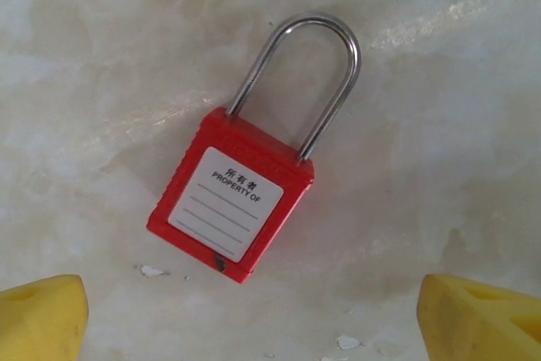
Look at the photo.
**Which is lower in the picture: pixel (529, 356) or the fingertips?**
pixel (529, 356)

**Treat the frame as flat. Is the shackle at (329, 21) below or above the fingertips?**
above

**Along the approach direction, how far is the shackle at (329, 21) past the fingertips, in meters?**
0.064 meters

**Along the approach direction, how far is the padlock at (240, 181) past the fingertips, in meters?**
0.038 meters

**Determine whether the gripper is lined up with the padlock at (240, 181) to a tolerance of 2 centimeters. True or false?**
true

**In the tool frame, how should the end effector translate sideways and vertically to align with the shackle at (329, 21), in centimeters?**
right: 2.5 centimeters; up: 5.2 centimeters

